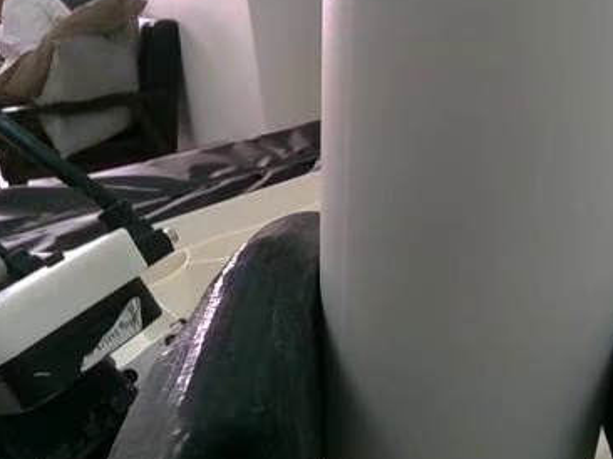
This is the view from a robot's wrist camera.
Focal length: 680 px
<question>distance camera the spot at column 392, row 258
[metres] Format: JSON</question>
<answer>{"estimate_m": 0.063}</answer>
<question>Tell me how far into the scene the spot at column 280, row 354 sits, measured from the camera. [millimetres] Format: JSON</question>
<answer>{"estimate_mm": 63}</answer>
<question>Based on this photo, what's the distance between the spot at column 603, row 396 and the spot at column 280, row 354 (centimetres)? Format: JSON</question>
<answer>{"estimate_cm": 3.6}</answer>
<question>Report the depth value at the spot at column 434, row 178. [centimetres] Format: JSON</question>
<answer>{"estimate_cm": 5.9}</answer>
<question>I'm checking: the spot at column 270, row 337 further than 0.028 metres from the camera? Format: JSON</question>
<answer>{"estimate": true}</answer>
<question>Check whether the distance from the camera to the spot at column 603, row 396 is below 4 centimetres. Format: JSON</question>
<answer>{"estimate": false}</answer>
